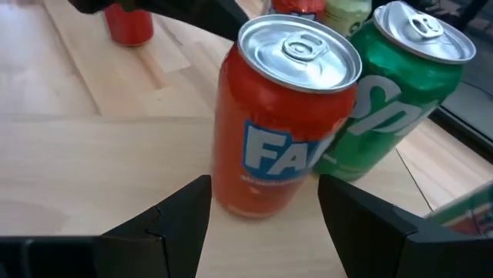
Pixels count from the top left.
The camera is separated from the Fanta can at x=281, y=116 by 10.0 centimeters.
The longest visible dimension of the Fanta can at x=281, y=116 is 12.7 centimeters.
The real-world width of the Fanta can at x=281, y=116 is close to 5.9 centimeters.
